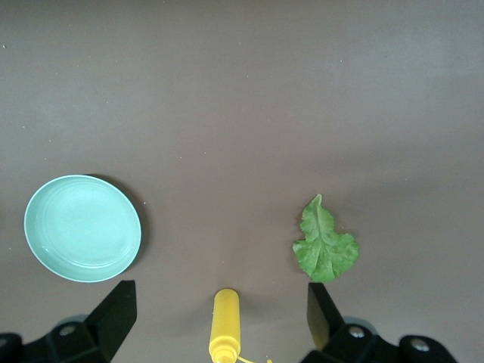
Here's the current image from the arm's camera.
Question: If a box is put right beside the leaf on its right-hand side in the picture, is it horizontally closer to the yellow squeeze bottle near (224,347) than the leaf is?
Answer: no

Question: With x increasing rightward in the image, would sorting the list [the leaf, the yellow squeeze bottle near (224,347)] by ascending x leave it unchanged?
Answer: no

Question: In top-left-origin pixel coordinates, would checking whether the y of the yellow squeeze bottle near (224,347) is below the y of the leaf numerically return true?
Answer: no

